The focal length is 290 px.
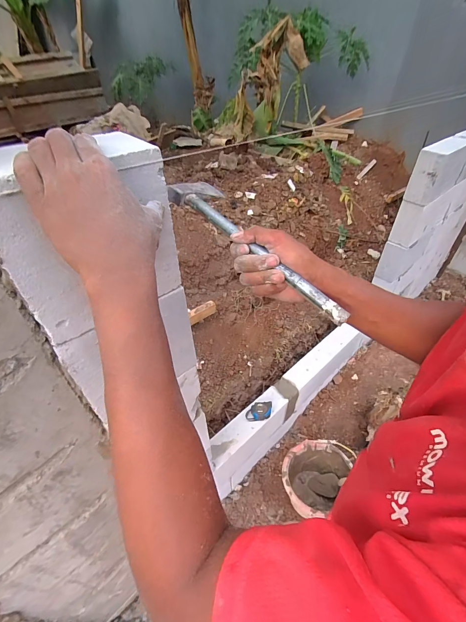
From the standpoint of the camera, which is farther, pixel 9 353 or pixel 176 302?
pixel 176 302

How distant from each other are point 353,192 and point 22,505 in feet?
9.237

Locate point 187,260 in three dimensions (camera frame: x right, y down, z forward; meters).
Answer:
(-0.231, -0.270, 1.557)

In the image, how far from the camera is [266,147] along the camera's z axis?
2.358 meters

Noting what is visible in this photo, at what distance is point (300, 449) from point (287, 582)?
114.5cm

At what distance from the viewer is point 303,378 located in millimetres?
1258

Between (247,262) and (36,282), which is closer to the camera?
(36,282)

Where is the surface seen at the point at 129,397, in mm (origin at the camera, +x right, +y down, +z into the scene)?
(-77, 65, 227)

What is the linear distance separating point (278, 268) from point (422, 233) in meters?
1.321

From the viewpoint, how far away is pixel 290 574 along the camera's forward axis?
0.171 metres

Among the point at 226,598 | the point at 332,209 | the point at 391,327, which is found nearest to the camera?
the point at 226,598

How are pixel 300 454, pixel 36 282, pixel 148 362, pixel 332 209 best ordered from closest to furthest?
pixel 148 362 → pixel 36 282 → pixel 300 454 → pixel 332 209

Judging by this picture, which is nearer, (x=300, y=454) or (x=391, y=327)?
(x=391, y=327)

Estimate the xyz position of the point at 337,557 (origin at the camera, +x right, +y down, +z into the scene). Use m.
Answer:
(0.061, 0.142, 0.166)

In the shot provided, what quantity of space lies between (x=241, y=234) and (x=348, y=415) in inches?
52.29

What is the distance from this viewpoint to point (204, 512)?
220mm

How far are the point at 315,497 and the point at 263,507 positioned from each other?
220 millimetres

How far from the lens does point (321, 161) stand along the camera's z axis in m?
2.401

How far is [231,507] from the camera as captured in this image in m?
1.226

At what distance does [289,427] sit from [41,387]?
1.247 metres

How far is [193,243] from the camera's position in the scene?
158.0 cm

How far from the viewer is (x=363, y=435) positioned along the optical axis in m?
1.304

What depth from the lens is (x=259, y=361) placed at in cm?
163.4
